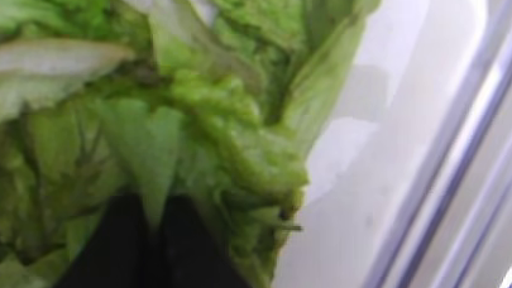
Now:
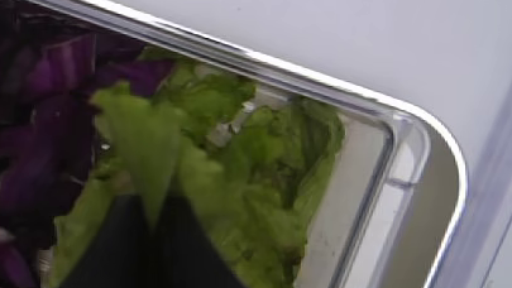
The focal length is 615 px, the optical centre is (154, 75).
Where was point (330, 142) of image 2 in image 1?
out of view
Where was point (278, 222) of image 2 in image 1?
[257, 151]
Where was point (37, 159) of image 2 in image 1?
out of view
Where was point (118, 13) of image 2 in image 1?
out of view
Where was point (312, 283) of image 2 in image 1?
[311, 236]
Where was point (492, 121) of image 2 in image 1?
out of view
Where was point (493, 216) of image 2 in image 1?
out of view
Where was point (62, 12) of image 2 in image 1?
out of view
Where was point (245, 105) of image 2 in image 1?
out of view
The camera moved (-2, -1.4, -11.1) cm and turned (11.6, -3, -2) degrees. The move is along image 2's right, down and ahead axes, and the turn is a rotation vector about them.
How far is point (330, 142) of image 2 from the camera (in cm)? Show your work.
Match in image 1: out of view, so can't triangulate
Estimated depth ≈ 21.4 cm
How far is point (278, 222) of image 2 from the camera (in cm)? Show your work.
Match in image 1: (257, 151)
Lens distortion: small
With the camera's turn undone = (257, 151) rotated by (-11.6, 3, 2) degrees = (291, 288)
Parallax in y = 288 − 222 = 66 px
Pixels from centre = 288 − 75 = 213 px
Depth = (focal length × move down − pixels from centre × move ahead) / parallax = (615 × (-1.4) − 213 × (-11.1)) / 66 = (-861 − (-2364.3)) / 66 = 1503.3 / 66 = 22.8 cm
